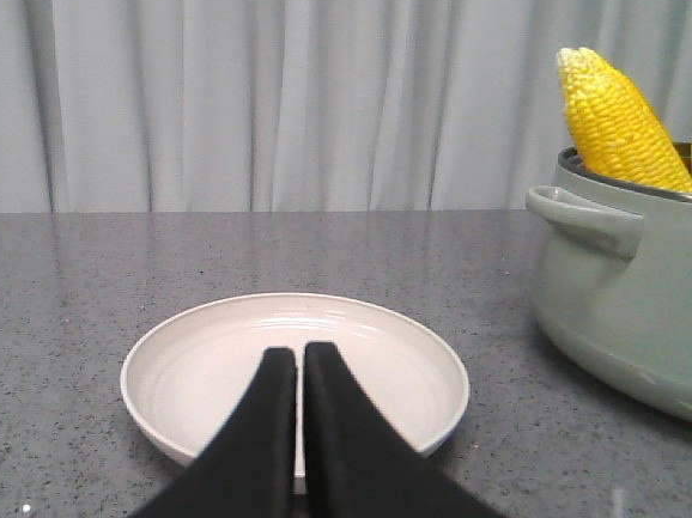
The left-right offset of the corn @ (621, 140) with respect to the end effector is 7.9 in right.
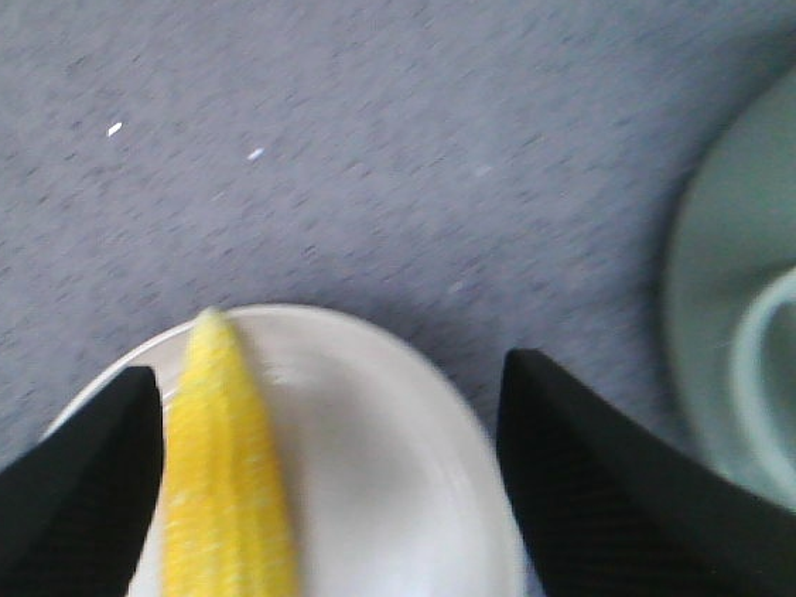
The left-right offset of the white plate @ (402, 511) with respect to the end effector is 1.2 in right.
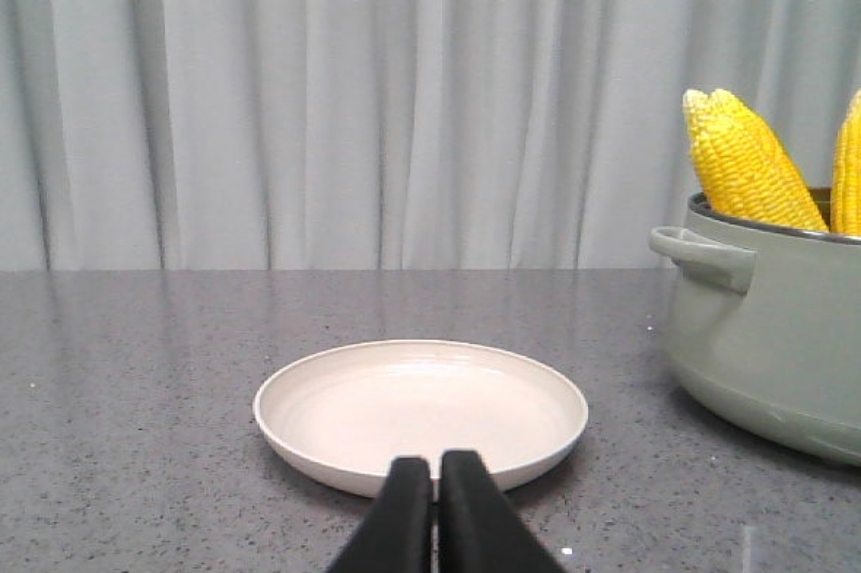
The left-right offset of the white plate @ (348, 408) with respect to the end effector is 1.9 in left.
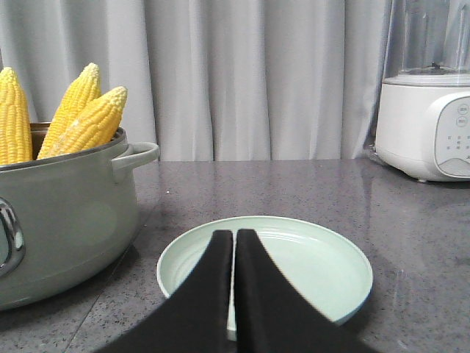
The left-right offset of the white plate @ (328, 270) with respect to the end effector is 3.7 in right.
